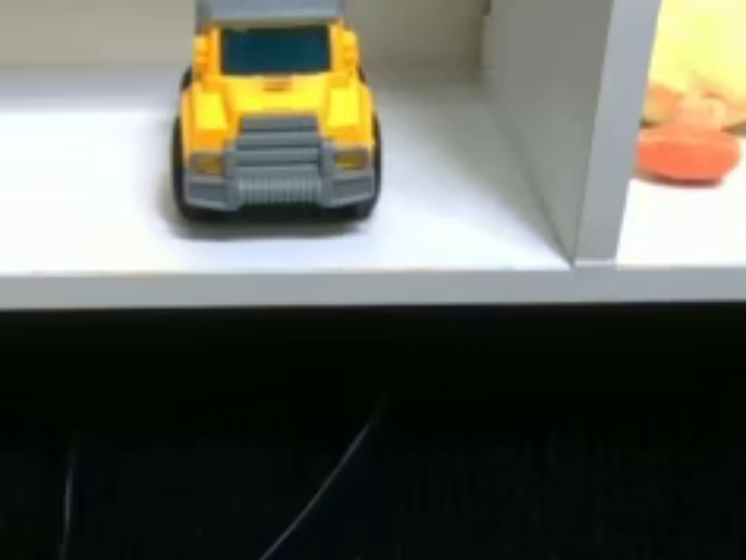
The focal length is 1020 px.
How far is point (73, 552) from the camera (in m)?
0.335
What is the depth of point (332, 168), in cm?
29.2
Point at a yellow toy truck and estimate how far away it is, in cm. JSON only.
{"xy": [275, 127], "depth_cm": 28.7}
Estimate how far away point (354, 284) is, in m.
0.297
